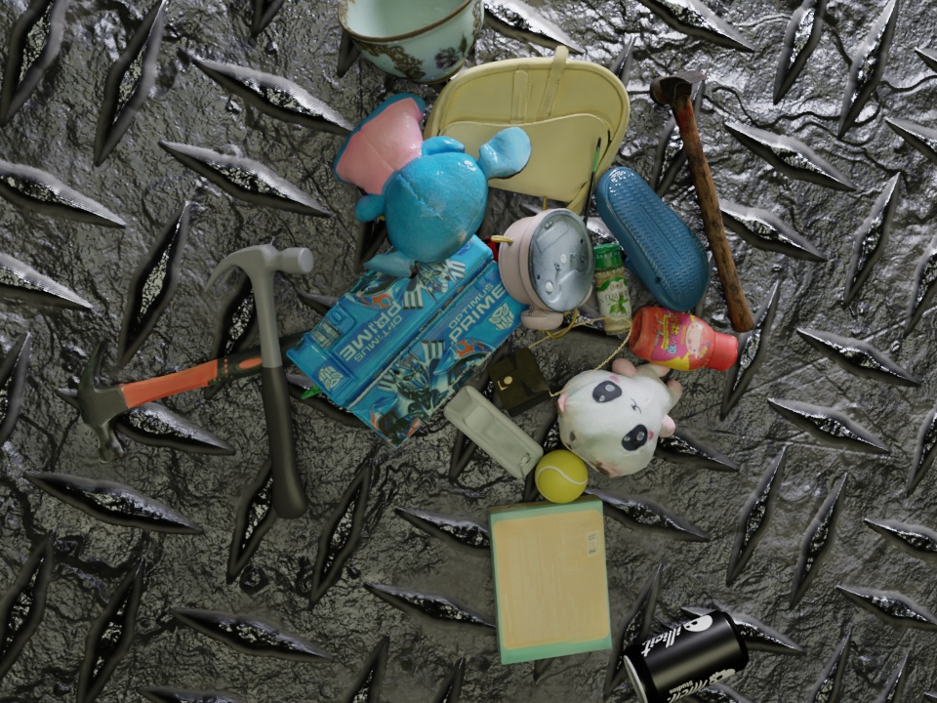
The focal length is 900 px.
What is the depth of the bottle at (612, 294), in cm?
110.2
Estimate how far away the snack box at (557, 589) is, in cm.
112.0
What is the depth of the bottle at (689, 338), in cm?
112.1
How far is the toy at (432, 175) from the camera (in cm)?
96.2
